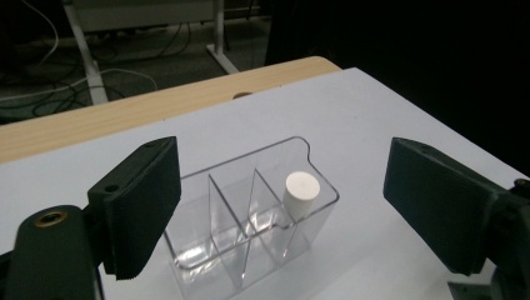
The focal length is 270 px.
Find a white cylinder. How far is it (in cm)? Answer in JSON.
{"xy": [303, 185], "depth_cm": 20.9}
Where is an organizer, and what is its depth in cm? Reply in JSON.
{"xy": [215, 234], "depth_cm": 24.9}
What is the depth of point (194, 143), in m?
0.349
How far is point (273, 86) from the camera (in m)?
0.499
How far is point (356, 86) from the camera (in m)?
0.494
